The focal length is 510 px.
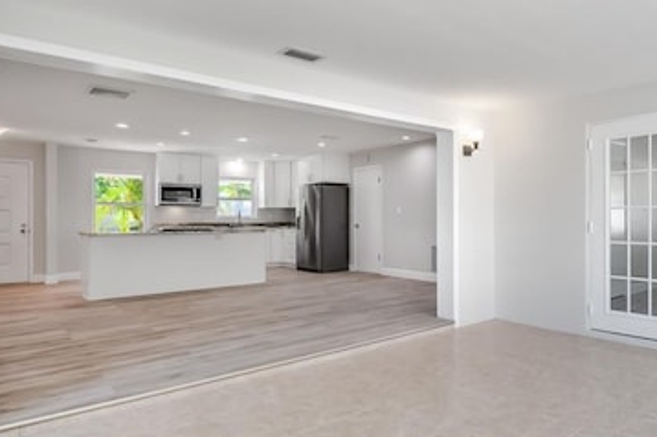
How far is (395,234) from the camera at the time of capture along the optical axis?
30.9 feet

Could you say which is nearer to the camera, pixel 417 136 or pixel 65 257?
pixel 417 136

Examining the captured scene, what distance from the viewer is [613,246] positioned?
444 cm

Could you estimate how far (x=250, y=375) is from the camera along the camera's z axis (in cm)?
397

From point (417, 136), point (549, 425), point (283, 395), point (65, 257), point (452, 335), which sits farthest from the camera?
point (65, 257)

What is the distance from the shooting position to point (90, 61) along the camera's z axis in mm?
3379

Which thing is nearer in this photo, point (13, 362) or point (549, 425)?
point (549, 425)

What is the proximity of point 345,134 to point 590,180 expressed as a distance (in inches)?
165

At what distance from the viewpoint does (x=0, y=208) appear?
30.6ft

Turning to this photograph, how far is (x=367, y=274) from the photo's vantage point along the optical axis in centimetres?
976

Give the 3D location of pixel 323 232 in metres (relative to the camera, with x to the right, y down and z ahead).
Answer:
(-0.01, 0.28, 10.16)

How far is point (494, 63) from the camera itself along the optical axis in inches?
152

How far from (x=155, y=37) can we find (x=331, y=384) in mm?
2598

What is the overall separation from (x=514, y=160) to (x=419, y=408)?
324 centimetres

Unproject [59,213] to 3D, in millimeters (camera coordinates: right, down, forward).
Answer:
(-4449, -63, 9757)

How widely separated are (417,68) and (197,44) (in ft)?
5.35

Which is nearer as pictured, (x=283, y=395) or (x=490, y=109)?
(x=283, y=395)

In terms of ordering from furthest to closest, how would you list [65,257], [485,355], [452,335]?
1. [65,257]
2. [452,335]
3. [485,355]

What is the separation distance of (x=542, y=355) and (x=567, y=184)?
1.77 meters

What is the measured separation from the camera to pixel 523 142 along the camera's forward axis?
17.1ft

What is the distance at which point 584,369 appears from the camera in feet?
11.8

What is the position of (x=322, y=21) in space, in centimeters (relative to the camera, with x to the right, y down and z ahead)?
(-1, -120, 322)

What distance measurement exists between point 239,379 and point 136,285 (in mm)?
4516
